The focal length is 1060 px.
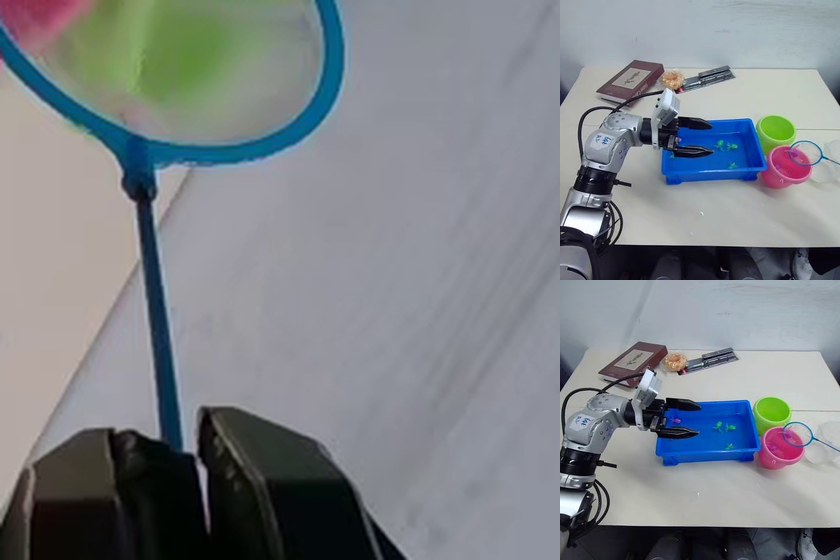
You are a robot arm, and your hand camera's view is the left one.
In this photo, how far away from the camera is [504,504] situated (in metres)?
0.645

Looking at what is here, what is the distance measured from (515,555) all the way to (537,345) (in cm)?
12.3

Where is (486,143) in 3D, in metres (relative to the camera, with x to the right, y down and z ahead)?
(0.117, -0.078, 0.653)

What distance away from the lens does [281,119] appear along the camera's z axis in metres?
0.182

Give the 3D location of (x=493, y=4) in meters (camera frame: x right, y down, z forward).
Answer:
(0.120, -0.158, 0.648)

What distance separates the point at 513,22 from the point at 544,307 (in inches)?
6.51

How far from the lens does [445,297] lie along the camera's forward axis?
0.659m

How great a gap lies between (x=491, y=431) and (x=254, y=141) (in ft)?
1.651

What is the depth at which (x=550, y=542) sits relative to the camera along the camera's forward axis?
25.16 inches

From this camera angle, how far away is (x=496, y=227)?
653mm

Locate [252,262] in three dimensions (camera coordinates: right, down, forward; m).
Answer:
(-0.019, -0.011, 0.674)

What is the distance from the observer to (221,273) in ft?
2.208

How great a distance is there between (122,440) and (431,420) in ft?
1.918

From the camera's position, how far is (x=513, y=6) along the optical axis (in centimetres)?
64.7

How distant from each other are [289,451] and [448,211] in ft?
1.929

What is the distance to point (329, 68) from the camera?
0.610ft

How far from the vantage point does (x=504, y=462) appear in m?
0.649

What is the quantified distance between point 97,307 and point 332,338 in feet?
0.503
